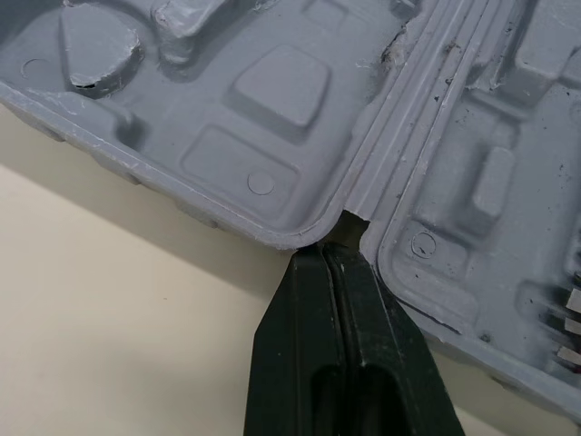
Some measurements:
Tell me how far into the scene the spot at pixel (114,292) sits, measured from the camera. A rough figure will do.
around 10 cm

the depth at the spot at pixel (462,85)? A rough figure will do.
around 11 cm

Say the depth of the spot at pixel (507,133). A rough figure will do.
around 12 cm

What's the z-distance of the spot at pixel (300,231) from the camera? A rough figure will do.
around 9 cm

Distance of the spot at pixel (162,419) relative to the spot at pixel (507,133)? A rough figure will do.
around 14 cm

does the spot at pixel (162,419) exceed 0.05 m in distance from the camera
yep

